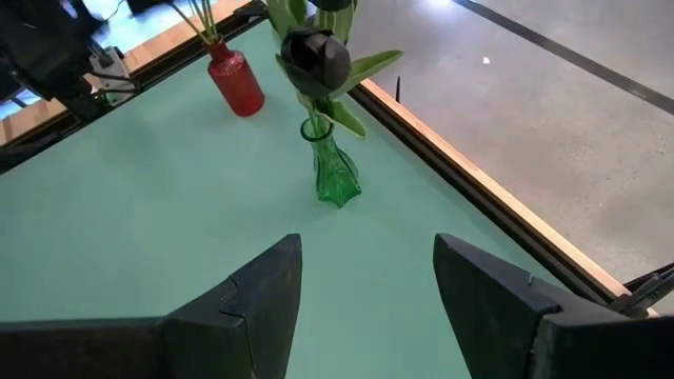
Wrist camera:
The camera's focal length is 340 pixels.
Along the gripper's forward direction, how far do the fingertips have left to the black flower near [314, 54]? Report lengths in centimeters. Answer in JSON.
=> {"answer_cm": 6.7}
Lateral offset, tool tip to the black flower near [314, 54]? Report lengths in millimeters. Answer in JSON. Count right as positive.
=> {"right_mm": -24}
